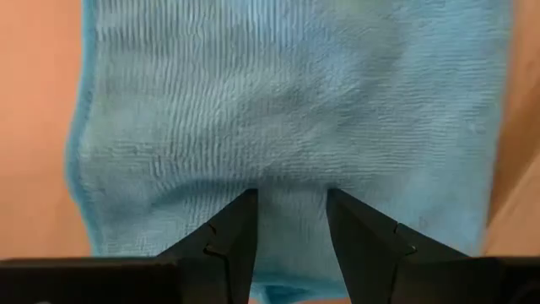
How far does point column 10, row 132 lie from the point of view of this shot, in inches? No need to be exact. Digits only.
4
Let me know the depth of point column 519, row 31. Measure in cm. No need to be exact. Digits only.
10
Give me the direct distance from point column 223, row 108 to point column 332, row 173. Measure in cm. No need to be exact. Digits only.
5
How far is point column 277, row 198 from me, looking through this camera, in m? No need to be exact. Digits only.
0.11
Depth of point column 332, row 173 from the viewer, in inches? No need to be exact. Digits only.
4
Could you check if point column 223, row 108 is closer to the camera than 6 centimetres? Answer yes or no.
no
